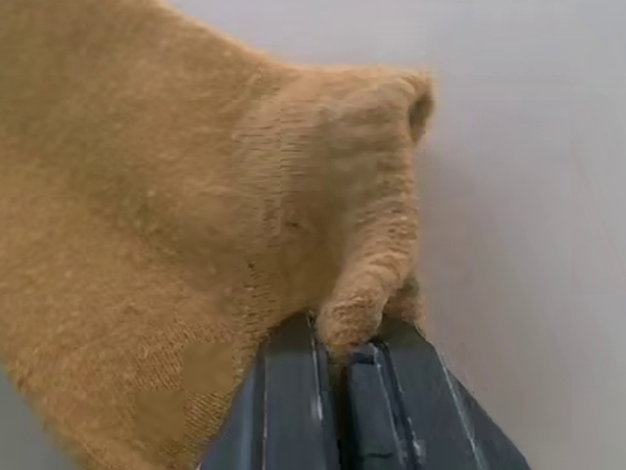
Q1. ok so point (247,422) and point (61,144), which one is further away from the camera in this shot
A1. Point (61,144)

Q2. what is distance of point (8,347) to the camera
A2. 0.102 m

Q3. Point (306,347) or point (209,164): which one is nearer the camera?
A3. Point (306,347)

